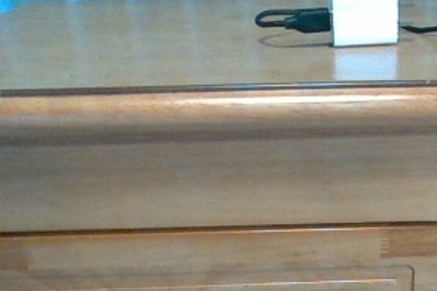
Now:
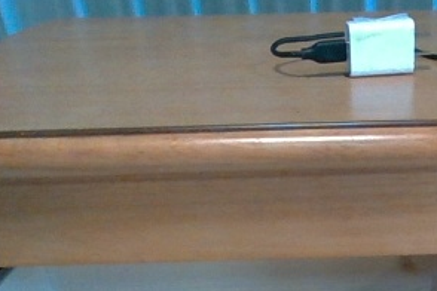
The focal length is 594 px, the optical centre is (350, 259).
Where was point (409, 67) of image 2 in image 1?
[393, 38]
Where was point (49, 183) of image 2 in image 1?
[29, 144]
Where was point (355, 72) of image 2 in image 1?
[339, 42]
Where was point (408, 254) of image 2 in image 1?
[390, 221]
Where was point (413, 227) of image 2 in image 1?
[395, 192]
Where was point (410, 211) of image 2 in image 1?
[392, 175]
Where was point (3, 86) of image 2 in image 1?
out of view
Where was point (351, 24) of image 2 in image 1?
out of view
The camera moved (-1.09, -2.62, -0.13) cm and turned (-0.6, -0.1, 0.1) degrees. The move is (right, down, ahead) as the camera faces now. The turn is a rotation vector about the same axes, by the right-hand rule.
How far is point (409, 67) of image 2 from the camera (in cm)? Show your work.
Same point in image 1: (393, 38)
Lens distortion: small
Corrected for the turn = (393, 38) rotated by (0.6, 0.1, -0.1) degrees = (394, 31)
Disparity in y = 31 - 67 = -36 px
Pixels from centre = 31 - 259 = -228 px
Depth = (focal length * move down - pixels from centre * move ahead) / disparity = (594 * (-2.62) - (-228) * (-0.13)) / (-36) = (-1556.28 - 29.64) / (-36) = -1585.92 / (-36) = 44.1 cm
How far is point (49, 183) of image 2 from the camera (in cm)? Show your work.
Same point in image 1: (29, 144)
Lens distortion: small
Corrected for the turn = (29, 144) rotated by (0.6, 0.1, -0.1) degrees = (29, 138)
Disparity in y = 138 - 183 = -45 px
Pixels from centre = 138 - 259 = -121 px
Depth = (focal length * move down - pixels from centre * move ahead) / disparity = (594 * (-2.62) - (-121) * (-0.13)) / (-45) = (-1556.28 - 15.73) / (-45) = -1572.01 / (-45) = 34.9 cm
